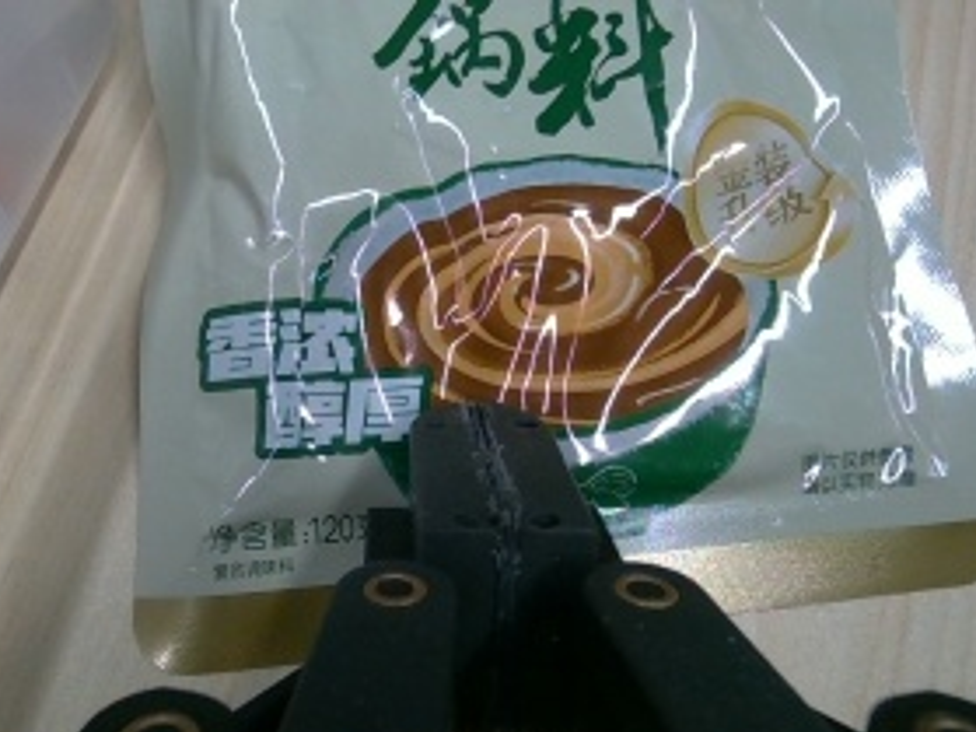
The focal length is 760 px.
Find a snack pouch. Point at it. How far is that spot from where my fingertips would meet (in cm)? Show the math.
Where the fingertips would meet: pixel (470, 471), depth ≈ 11.4 cm
Snack pouch: pixel (561, 208), depth ≈ 11.7 cm
Forward = object depth - fingertip depth = 11.7 - 11.4 = 0.3 cm
Right of the fingertips ≈ 1.4 cm
Down from the fingertips ≈ -4.0 cm
Total distance = √(forward² + right² + down²) = √(0.3² + 1.4² + (-4.0)²) = 4.2 cm
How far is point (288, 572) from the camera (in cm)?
10.7
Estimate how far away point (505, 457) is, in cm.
8.6
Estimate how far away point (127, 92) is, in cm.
13.6
